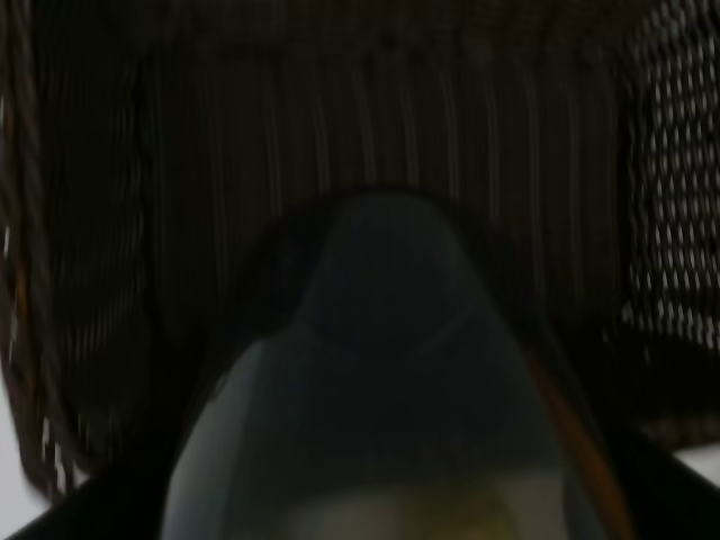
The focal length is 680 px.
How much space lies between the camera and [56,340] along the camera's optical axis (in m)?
0.19

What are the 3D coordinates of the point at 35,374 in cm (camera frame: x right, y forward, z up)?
(-9.1, 18.9, -2.7)

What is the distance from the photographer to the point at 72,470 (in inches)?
7.55

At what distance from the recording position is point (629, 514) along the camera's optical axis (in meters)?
0.09

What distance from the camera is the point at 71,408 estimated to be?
0.636ft

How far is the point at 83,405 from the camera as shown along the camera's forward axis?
19.8cm

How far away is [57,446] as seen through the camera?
19.0 centimetres

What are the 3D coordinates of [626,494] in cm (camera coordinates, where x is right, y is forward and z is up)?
(3.5, 9.2, -2.9)

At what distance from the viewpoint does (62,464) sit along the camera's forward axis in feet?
0.63

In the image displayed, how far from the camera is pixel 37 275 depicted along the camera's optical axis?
0.20m

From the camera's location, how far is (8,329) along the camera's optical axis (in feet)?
0.62
